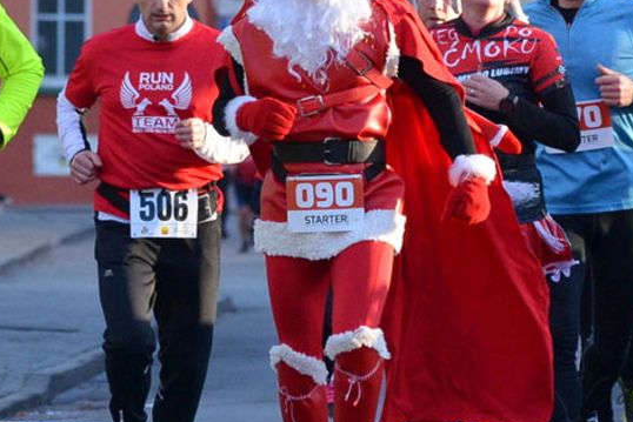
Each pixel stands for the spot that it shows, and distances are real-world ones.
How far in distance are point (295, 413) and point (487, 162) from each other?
101 cm

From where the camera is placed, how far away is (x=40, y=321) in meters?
34.1

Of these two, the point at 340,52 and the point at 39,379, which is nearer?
the point at 340,52

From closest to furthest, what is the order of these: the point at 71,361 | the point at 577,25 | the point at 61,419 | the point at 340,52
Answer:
the point at 340,52 → the point at 577,25 → the point at 61,419 → the point at 71,361

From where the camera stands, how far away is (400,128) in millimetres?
14904

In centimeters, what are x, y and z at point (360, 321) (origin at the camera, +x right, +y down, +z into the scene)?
(14, 35, 1419)

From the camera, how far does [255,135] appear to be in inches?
559

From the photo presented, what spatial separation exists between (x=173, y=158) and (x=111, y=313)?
1.94ft

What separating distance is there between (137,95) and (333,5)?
1.83 metres

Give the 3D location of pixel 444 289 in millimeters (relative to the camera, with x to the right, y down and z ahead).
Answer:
(433, 267, 15225)

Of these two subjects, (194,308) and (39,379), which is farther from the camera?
(39,379)

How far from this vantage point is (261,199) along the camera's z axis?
47.2 feet

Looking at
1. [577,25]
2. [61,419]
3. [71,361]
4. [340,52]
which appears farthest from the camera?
[71,361]

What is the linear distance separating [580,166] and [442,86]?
7.15 feet

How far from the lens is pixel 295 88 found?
14174 mm

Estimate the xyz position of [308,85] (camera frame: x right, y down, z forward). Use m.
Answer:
(-0.02, -0.40, 14.16)

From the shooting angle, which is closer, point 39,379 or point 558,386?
point 558,386

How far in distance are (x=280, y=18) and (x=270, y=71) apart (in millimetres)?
171

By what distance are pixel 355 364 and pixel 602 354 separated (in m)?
2.93

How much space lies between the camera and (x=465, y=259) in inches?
597

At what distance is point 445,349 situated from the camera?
15.2m

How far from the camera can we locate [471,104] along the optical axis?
15392 millimetres

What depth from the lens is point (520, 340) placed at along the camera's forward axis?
15.2 m
